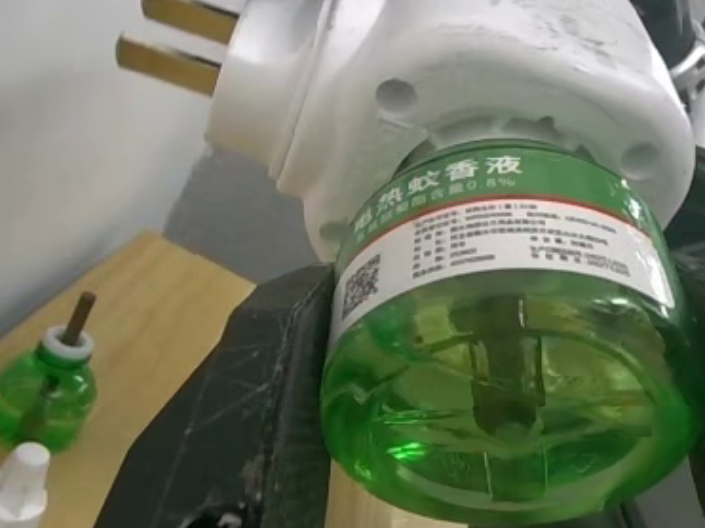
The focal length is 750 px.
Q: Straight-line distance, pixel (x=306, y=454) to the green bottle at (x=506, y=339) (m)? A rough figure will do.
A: 0.02
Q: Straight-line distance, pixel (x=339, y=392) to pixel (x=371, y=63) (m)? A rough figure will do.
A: 0.04
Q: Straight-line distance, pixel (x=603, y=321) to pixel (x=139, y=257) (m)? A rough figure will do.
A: 0.49
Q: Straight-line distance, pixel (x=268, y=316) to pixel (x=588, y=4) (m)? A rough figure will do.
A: 0.07
